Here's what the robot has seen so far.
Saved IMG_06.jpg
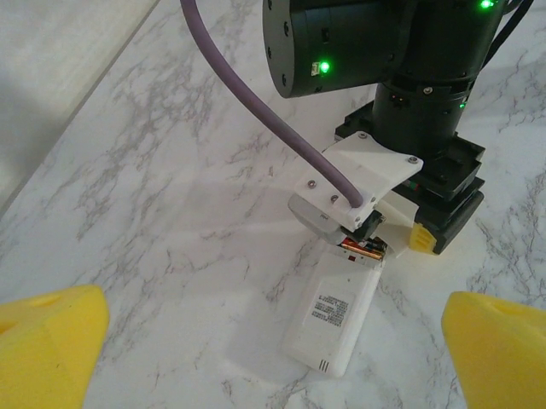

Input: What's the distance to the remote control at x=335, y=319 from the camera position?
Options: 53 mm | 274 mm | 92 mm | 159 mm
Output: 274 mm
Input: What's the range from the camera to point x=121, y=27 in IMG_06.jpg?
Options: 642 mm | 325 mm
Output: 642 mm
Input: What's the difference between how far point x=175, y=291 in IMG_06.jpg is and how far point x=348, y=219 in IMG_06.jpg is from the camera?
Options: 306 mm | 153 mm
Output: 153 mm
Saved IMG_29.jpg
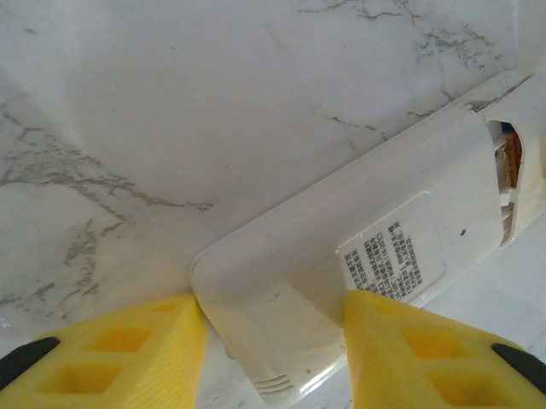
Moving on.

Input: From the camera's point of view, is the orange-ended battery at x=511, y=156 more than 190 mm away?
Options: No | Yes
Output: No
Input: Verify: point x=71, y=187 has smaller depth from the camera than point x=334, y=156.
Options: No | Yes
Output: Yes
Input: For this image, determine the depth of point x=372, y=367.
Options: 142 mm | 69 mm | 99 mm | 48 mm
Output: 69 mm
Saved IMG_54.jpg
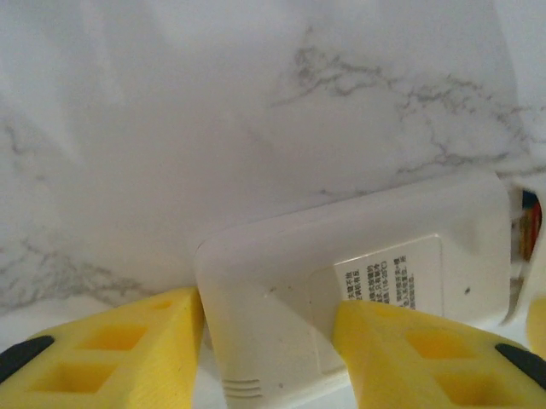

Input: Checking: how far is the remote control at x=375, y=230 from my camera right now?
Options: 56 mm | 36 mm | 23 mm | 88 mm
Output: 88 mm
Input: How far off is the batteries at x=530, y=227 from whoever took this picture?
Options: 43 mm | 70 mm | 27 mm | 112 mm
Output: 112 mm
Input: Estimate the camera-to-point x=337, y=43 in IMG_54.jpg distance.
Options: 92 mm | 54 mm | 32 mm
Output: 92 mm
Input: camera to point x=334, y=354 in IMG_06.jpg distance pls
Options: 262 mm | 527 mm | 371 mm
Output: 262 mm
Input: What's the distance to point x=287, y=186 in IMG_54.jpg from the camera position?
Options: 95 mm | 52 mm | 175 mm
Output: 95 mm
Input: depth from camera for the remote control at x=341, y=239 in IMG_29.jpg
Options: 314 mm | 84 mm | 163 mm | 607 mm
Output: 84 mm
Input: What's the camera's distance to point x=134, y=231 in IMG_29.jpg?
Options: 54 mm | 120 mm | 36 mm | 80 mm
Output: 80 mm
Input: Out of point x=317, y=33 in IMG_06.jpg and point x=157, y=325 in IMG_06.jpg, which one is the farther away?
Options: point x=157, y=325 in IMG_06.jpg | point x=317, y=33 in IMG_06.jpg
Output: point x=157, y=325 in IMG_06.jpg
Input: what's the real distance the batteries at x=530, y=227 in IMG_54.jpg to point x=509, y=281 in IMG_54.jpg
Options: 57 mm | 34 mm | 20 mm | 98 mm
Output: 20 mm
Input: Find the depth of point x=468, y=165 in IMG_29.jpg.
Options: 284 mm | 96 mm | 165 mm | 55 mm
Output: 96 mm
